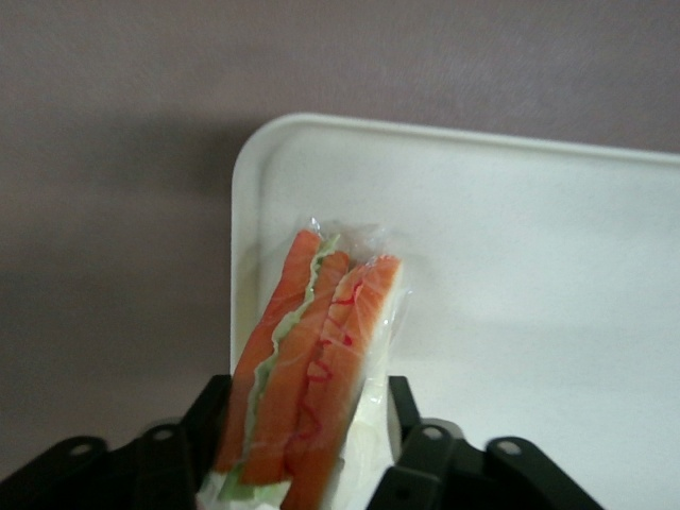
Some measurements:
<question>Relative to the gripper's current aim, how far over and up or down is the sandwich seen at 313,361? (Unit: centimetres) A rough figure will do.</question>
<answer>right by 0 centimeters; up by 2 centimeters</answer>
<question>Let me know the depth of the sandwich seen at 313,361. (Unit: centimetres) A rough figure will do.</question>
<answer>14 centimeters</answer>
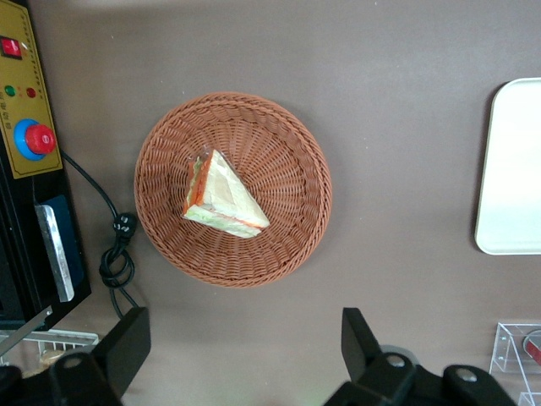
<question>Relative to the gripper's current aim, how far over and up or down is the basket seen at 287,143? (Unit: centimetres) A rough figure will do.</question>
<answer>right by 4 centimeters; up by 9 centimeters</answer>
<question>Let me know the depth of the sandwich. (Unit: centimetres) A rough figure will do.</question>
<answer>43 centimeters</answer>
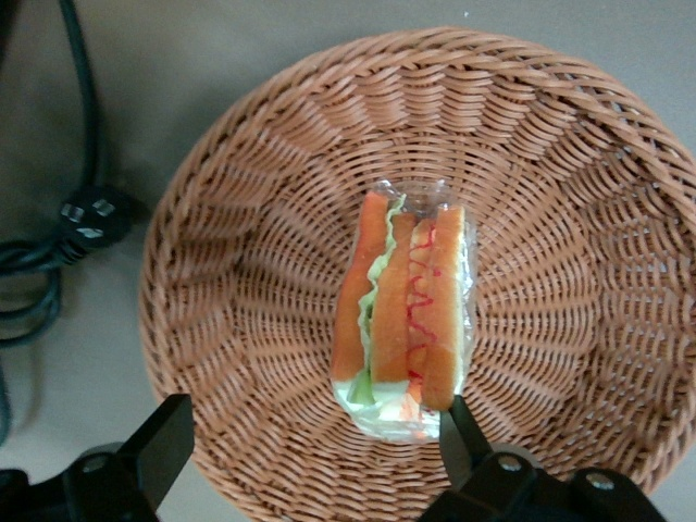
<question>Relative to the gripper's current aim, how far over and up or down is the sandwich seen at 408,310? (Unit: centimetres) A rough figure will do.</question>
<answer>right by 3 centimeters; up by 4 centimeters</answer>
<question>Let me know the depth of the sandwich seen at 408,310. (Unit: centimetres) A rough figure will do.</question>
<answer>16 centimeters</answer>
